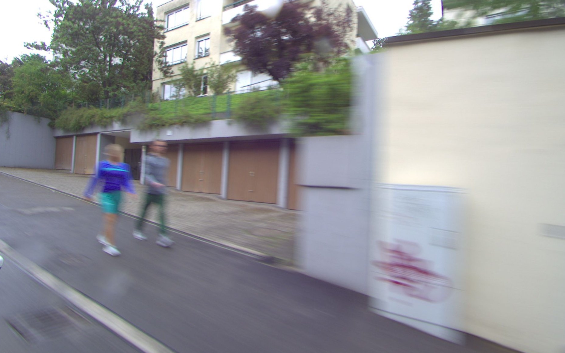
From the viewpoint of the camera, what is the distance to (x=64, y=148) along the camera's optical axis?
65.8 feet

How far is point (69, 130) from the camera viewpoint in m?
18.8

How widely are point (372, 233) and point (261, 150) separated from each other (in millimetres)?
8533

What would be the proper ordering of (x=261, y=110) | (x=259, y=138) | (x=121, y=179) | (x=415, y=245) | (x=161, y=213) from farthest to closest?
(x=259, y=138), (x=261, y=110), (x=161, y=213), (x=121, y=179), (x=415, y=245)

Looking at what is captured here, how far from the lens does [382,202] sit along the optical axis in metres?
3.81

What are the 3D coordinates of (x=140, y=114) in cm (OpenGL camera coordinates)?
(-712, 296, -1504)

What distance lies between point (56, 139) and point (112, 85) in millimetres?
5298

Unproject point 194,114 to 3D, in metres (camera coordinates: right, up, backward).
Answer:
(-3.87, 2.61, -13.21)

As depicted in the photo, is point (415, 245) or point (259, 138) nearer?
point (415, 245)

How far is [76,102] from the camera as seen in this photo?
76.8 feet

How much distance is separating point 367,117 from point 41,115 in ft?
78.0

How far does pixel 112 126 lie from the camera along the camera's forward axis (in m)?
16.6

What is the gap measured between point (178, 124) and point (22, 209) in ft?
23.6

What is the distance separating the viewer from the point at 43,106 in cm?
2008

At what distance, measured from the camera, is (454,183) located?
3.43 meters

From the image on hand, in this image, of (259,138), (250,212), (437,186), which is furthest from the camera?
(259,138)

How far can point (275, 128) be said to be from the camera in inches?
422

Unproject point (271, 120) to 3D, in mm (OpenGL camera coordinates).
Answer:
(-419, 1937, -10728)

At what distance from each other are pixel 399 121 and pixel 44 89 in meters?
25.5

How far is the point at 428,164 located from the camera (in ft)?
11.8

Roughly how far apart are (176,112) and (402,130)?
479 inches

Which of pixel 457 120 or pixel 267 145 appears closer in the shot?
pixel 457 120

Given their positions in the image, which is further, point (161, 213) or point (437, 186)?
point (161, 213)
